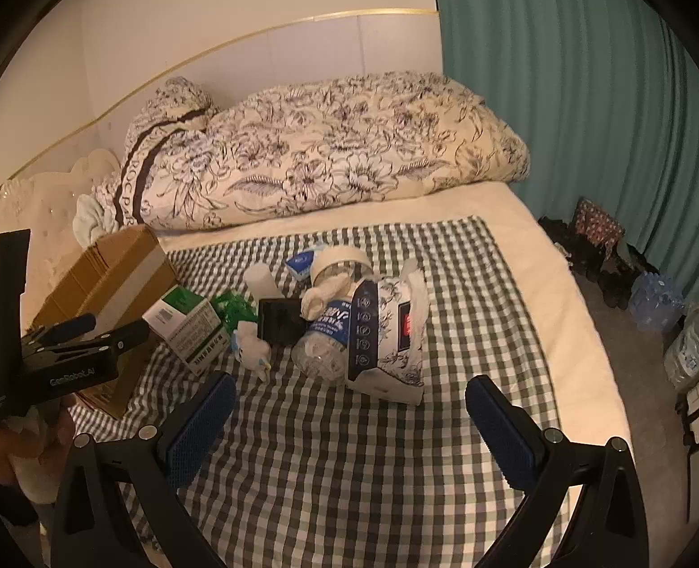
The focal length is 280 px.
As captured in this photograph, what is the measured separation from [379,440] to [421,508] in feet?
0.264

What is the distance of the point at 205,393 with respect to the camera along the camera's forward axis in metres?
0.081

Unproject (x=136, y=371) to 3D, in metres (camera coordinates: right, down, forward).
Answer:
(-0.318, 0.126, 0.307)

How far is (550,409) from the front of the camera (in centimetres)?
20.2

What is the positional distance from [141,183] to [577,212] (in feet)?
6.850

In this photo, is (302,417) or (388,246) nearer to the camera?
(302,417)

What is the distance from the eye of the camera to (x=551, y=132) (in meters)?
0.961

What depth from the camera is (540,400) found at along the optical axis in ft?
0.698

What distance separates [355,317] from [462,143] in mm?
497

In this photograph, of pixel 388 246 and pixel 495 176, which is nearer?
pixel 388 246

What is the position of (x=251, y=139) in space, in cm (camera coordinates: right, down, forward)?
(-22.6, -33.5, 54.8)

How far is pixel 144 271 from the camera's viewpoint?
0.341 m

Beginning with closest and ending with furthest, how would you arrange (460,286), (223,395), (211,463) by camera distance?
(223,395) → (211,463) → (460,286)

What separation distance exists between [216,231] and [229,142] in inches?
8.54

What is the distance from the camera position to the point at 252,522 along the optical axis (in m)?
0.174

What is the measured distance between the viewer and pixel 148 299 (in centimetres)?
34.7

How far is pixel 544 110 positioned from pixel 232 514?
65.50 inches

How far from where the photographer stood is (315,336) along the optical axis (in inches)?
11.05

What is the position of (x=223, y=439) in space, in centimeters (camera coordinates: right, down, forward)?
(-14.2, 17.2, 25.2)

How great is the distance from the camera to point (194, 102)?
0.743 metres

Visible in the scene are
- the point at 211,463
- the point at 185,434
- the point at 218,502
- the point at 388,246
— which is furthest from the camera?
the point at 388,246

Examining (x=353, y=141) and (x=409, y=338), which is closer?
(x=409, y=338)

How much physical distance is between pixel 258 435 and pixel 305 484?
0.075 m
